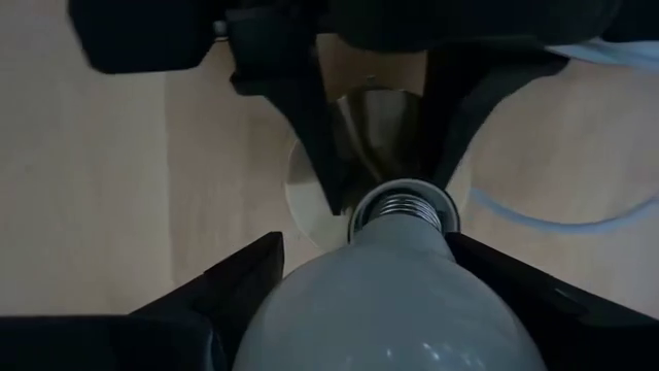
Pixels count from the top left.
> fingertips—the white lightbulb located at 396,299 distance in centimetres?
5.0 cm.
